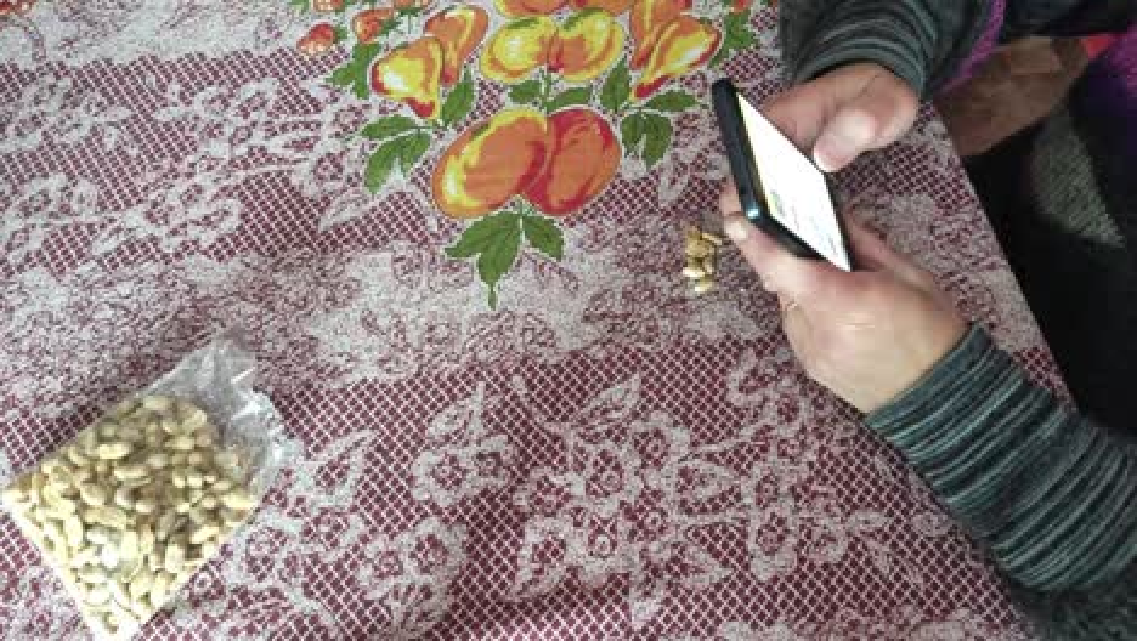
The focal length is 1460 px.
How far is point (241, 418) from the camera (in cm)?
89.3
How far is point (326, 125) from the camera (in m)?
1.002
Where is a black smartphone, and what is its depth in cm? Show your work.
Pixel: (778, 183)
Opposite edges: (713, 86), (846, 270)
Apparent size = sqrt((846 - 713)^2 + (270 - 86)^2) = 227 px
Real size ≈ 12.8 cm
Depth = focal length * real size / apparent size = 1460 * 12.8 / 227 = 82.3 cm
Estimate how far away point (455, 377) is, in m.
0.912
